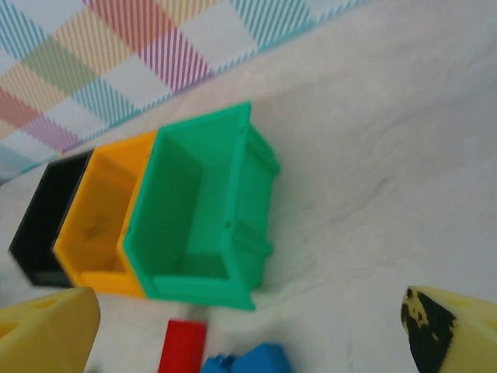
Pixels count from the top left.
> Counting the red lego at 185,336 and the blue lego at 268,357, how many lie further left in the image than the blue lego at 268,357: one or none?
one
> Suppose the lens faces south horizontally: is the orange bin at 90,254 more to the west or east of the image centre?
east
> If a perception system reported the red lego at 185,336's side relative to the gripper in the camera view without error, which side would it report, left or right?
left
